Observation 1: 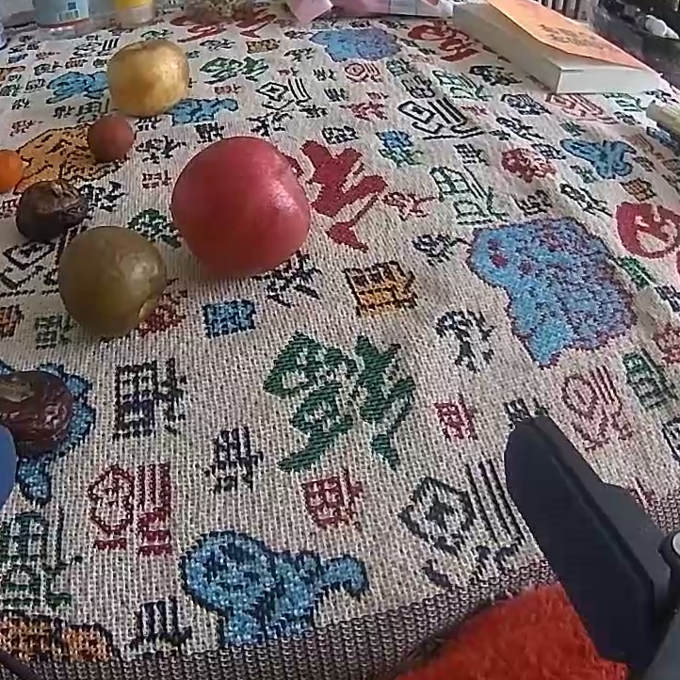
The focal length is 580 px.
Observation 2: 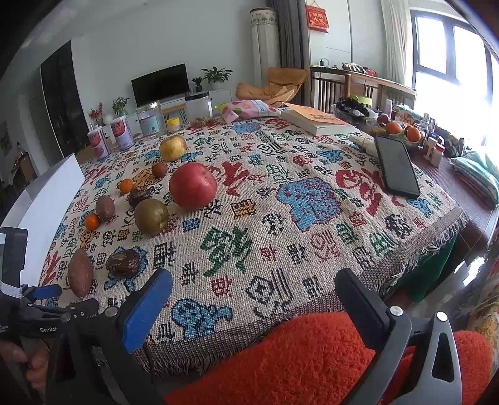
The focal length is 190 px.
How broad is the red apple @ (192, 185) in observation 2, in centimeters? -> I'd estimate 6.4 centimetres.
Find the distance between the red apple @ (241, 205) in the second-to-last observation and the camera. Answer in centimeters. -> Somewhere near 25.5 centimetres.
